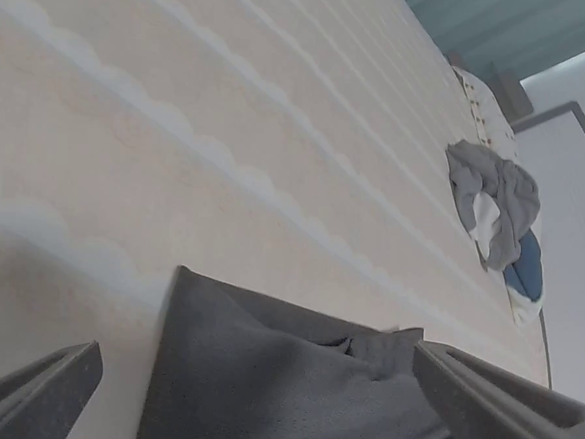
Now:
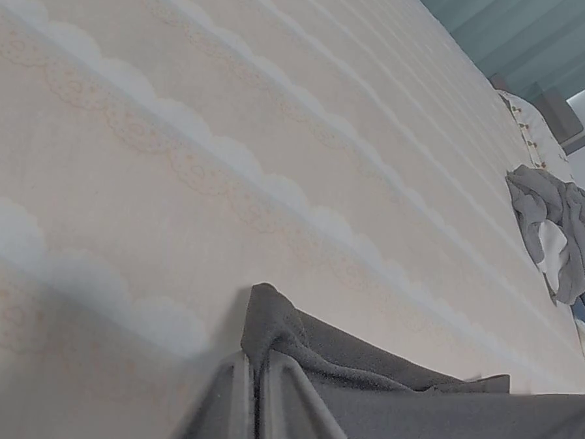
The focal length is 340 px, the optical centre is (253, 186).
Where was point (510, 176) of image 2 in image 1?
[451, 149]
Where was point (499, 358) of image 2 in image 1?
[418, 312]
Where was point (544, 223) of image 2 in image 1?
[479, 195]
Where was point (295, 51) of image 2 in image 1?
[238, 21]
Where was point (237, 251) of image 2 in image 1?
[165, 201]
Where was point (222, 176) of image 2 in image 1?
[156, 135]
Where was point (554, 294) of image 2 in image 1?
[484, 260]
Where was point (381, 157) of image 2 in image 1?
[313, 123]
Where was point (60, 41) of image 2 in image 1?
[14, 12]
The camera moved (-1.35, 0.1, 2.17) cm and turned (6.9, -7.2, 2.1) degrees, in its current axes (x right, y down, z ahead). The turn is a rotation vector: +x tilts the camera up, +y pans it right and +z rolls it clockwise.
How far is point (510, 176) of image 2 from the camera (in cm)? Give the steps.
In image 1: (451, 149)
Lens distortion: too large to triangulate
Depth ≈ 49.4 cm
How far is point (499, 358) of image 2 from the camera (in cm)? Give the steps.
In image 1: (418, 312)
Lens distortion: too large to triangulate
Depth ≈ 22.3 cm
